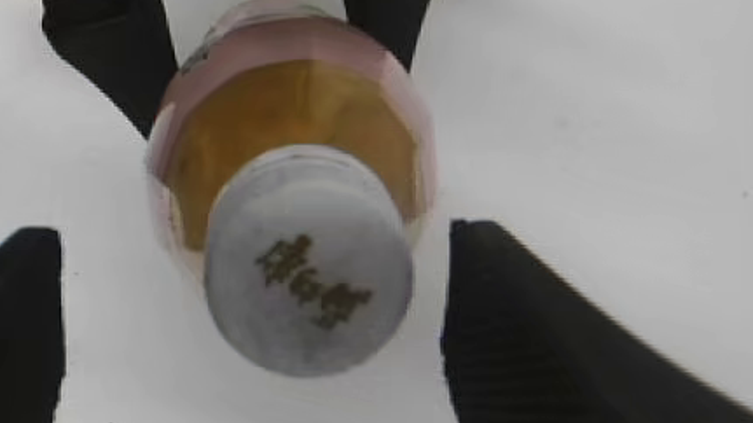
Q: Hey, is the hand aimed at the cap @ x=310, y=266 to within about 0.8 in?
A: yes
